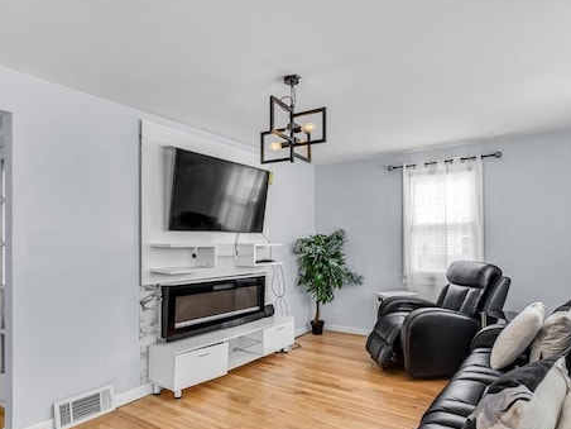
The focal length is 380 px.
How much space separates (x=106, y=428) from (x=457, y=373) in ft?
7.89

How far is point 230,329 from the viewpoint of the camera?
3.79 meters

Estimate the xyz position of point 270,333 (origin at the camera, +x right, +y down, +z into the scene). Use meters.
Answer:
(-0.14, 1.28, 4.05)

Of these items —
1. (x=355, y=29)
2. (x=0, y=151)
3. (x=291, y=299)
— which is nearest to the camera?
(x=355, y=29)

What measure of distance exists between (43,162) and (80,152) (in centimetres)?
27

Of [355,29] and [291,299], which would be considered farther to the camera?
[291,299]

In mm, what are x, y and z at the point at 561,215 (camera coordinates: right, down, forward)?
(2888, 14, 3785)

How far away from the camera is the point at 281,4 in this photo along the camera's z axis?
186 centimetres

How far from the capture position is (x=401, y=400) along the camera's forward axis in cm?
291

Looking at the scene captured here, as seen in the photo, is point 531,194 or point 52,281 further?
point 531,194

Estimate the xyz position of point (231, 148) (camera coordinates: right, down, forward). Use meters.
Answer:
(-0.57, -0.71, 4.26)

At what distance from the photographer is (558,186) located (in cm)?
382

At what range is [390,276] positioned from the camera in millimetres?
4898

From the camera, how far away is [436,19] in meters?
1.93

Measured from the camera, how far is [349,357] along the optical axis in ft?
13.3

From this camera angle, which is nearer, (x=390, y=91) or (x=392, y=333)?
(x=390, y=91)

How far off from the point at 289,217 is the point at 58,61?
3.15 meters

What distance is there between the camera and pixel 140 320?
3.27 meters

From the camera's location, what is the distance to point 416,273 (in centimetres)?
462

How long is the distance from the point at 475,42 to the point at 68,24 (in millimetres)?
2194

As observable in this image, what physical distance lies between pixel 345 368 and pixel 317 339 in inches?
46.8

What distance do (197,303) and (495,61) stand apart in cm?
305

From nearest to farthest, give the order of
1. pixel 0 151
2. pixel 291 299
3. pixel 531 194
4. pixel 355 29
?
pixel 355 29 < pixel 0 151 < pixel 531 194 < pixel 291 299
